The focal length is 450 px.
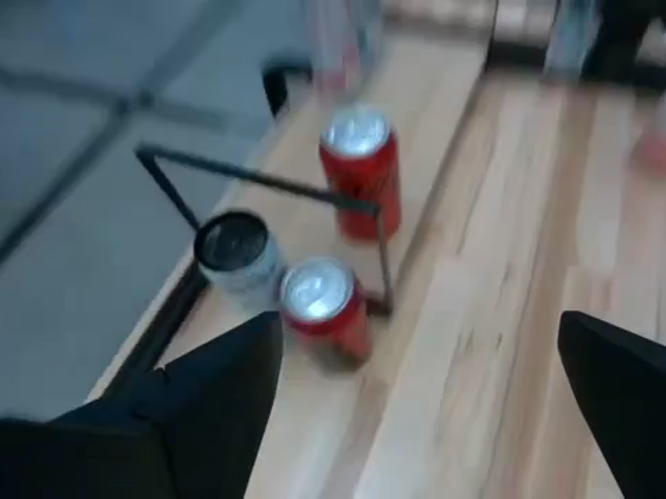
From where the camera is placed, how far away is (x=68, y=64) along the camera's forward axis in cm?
252.3

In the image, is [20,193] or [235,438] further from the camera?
[20,193]

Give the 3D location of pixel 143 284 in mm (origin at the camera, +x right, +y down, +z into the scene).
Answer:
(-633, 120, 1584)

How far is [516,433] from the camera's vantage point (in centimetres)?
37.8

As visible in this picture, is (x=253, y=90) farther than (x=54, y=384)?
Yes

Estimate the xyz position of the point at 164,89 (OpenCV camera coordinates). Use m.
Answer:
(-0.775, -0.744, 2.179)

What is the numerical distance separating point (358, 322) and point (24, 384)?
1496 mm

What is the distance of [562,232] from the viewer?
47.1 cm

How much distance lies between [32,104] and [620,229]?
2727mm

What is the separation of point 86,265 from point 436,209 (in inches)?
60.33

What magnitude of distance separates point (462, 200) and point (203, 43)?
7.535 feet

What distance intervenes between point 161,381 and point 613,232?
1.685 ft

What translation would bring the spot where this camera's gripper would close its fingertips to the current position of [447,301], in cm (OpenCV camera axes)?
(9.6, 3.3, 34.5)

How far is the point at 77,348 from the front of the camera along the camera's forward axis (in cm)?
149.1

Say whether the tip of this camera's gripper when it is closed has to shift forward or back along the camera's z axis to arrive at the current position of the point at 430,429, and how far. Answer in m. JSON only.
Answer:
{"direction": "forward", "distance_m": 0.286}

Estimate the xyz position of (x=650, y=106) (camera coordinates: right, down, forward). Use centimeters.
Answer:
(42.5, -19.3, 56.0)

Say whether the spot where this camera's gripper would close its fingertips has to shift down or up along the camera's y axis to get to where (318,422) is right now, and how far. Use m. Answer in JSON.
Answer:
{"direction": "down", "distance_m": 0.139}

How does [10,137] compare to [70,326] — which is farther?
[10,137]

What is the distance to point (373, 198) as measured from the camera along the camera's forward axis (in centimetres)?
38.1

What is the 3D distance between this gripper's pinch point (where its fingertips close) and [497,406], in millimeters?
335

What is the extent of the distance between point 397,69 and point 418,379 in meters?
0.408

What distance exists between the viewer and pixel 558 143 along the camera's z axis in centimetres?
54.0

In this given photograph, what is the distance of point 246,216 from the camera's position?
346 millimetres

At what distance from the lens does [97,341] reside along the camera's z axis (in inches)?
58.61

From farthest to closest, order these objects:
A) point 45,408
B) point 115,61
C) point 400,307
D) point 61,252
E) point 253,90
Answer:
1. point 115,61
2. point 253,90
3. point 61,252
4. point 45,408
5. point 400,307

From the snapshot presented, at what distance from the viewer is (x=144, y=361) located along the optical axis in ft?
1.531

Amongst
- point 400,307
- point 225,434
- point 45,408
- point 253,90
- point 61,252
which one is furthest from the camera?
point 253,90
